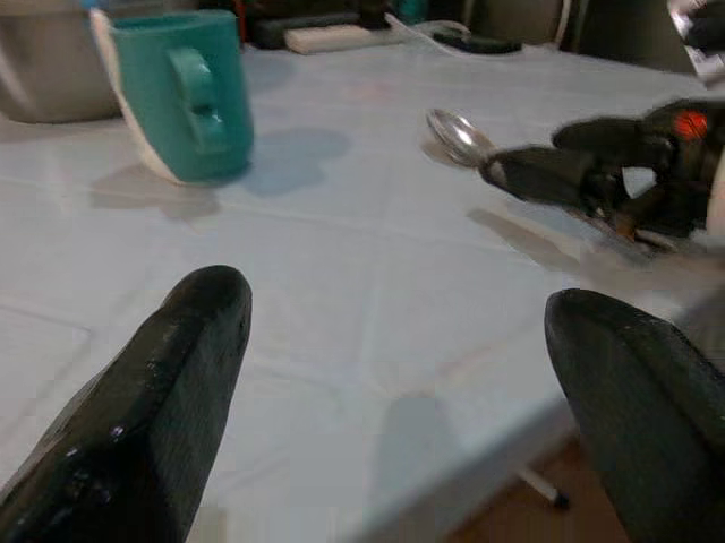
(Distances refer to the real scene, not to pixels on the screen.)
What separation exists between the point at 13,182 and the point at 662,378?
0.398 m

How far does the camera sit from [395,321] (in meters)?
0.197

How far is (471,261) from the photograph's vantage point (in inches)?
9.18

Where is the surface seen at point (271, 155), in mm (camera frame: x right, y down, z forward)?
(-73, -84, 348)

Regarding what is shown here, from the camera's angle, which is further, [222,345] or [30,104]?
[30,104]

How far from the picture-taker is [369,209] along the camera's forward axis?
0.276 metres

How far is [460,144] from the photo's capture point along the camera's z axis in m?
0.324

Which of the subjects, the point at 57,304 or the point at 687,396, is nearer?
the point at 687,396

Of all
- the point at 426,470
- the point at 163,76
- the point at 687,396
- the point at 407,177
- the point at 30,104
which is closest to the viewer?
the point at 687,396

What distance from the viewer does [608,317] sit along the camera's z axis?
8.0cm

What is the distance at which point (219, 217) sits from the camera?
0.270 metres

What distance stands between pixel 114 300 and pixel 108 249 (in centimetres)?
5.0

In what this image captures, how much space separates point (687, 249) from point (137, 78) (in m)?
0.307

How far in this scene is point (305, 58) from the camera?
0.651 m

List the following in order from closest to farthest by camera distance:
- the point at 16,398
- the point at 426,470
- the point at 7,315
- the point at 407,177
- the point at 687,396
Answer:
1. the point at 687,396
2. the point at 426,470
3. the point at 16,398
4. the point at 7,315
5. the point at 407,177

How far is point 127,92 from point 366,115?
0.215 metres

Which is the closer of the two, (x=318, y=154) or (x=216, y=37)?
(x=216, y=37)

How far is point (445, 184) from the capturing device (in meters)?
0.303

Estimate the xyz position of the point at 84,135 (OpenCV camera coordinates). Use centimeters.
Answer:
(-24.9, -11.4, 40.1)

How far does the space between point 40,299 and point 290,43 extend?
575mm

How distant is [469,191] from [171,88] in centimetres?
18.4

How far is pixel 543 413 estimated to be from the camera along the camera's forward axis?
164mm

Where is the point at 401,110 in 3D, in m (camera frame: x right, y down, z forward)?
(0.031, -0.147, 0.435)
